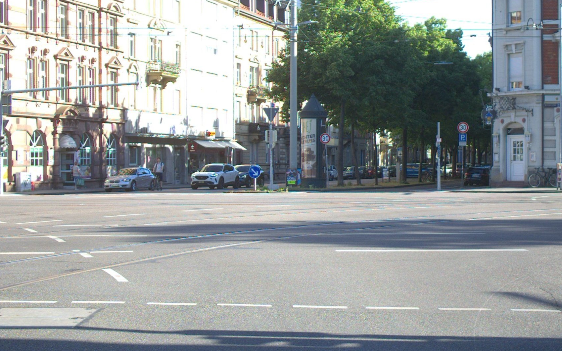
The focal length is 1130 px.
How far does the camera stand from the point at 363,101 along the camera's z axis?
2883 inches

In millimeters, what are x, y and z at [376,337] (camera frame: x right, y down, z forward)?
(787, 1325, 9301)

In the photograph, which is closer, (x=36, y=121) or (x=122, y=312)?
(x=122, y=312)

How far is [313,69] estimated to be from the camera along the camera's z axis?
6865 centimetres

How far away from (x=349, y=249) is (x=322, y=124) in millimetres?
47936

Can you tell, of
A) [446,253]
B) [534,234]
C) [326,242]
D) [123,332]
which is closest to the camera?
[123,332]

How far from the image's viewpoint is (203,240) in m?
18.9

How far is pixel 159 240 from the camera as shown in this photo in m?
18.8

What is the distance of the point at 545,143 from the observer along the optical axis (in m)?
57.5

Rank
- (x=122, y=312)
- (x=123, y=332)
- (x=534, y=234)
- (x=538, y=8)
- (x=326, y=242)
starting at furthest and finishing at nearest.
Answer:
(x=538, y=8), (x=534, y=234), (x=326, y=242), (x=122, y=312), (x=123, y=332)

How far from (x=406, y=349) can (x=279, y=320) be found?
1.50m

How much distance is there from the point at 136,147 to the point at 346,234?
5789cm

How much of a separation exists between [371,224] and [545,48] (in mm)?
37291

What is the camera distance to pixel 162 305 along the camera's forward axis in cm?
1085

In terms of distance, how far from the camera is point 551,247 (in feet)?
58.0

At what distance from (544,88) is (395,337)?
49.9 meters

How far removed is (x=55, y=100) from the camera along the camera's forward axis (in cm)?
6675

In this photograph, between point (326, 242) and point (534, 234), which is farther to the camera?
point (534, 234)

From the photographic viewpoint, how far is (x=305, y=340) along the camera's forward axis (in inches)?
358

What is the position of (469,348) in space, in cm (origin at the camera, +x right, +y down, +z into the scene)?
(149, 136, 893)

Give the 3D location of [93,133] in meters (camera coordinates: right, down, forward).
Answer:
(-11.81, -2.64, 71.43)

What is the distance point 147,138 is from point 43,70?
554 inches

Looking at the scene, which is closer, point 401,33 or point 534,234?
point 534,234
